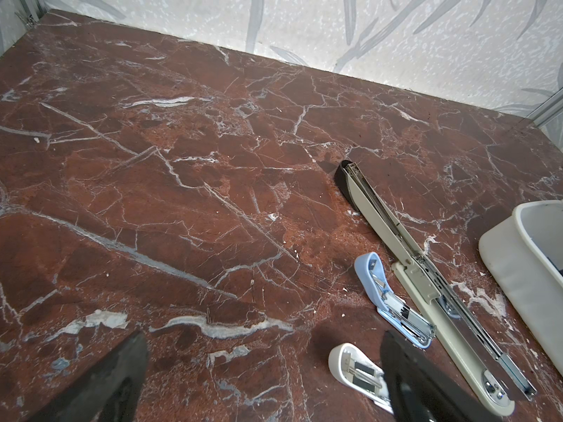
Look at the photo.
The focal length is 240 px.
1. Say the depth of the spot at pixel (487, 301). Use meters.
0.313 m or so.
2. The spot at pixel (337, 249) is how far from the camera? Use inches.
The spot at pixel (337, 249) sits about 11.4 in away.
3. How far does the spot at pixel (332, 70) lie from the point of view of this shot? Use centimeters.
The camera is 55.9 cm from the spot at pixel (332, 70).
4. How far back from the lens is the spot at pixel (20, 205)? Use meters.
It's about 0.207 m away.
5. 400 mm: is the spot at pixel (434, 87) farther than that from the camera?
Yep
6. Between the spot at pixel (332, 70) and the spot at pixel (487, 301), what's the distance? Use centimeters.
I get 49.6 cm.
